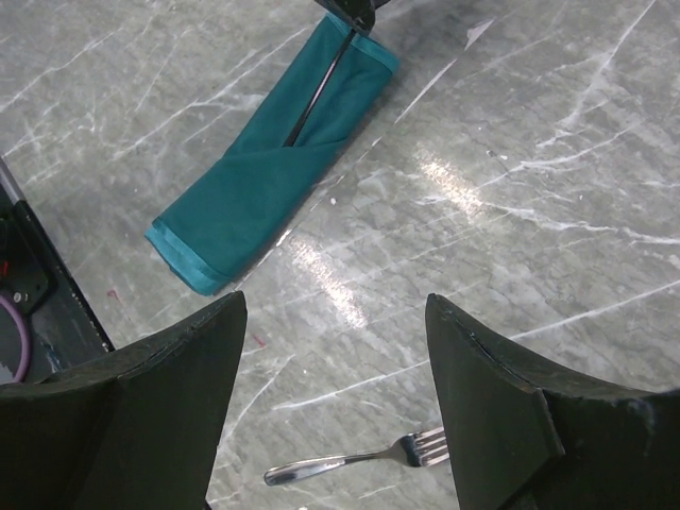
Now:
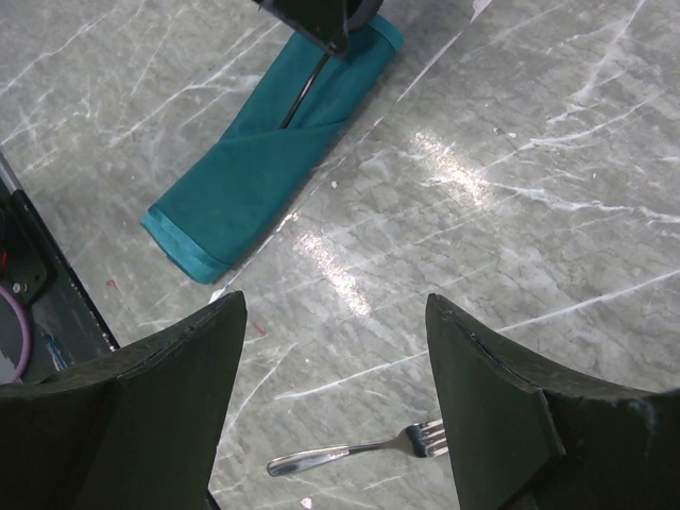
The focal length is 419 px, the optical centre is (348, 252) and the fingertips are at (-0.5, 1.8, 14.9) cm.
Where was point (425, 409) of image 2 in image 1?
[419, 420]
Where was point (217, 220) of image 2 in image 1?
[219, 233]
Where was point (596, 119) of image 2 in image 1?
[582, 144]
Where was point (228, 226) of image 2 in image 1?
[230, 240]
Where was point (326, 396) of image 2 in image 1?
[323, 407]
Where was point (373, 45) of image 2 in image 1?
[371, 69]
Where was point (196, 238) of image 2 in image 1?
[198, 251]
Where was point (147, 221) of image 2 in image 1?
[150, 233]
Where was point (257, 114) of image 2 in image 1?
[260, 131]
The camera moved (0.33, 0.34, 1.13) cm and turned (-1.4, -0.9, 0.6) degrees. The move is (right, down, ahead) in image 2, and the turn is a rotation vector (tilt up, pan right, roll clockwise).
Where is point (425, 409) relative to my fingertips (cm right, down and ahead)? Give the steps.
Same point in image 1: (419, 420)
Lens distortion: small
With the camera's turn undone = (419, 420) rotated by (1.4, 0.9, -0.6) degrees = (427, 408)
Parallax in x = 427 - 425 = 2 px, too small to triangulate
Depth: about 28.9 cm
Right of the camera = (x - centre x) * depth / focal length = (425 - 348) * 28.9 / 419 = 5.3 cm
Down from the camera = (y - centre y) * depth / focal length = (409 - 252) * 28.9 / 419 = 10.8 cm
Offset = (right, down, depth) - fingertips = (5.3, 10.8, 28.9) - (-0.5, 1.8, 14.9) = (5.8, 9.0, 14.0) cm
Between the fingers? no
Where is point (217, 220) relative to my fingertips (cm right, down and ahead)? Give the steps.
Same point in image 1: (219, 233)
Lens distortion: small
With the camera's turn undone = (219, 233) rotated by (1.4, 0.9, -0.6) degrees = (226, 224)
Parallax in x = 226 - 217 = 9 px, too small to triangulate
Depth: about 32.7 cm
Right of the camera = (x - centre x) * depth / focal length = (217 - 348) * 32.7 / 419 = -10.2 cm
Down from the camera = (y - centre y) * depth / focal length = (220 - 252) * 32.7 / 419 = -2.5 cm
Offset = (right, down, depth) - fingertips = (-10.2, -2.5, 32.7) - (-0.5, 1.8, 14.9) = (-9.7, -4.3, 17.8) cm
Between the fingers? no
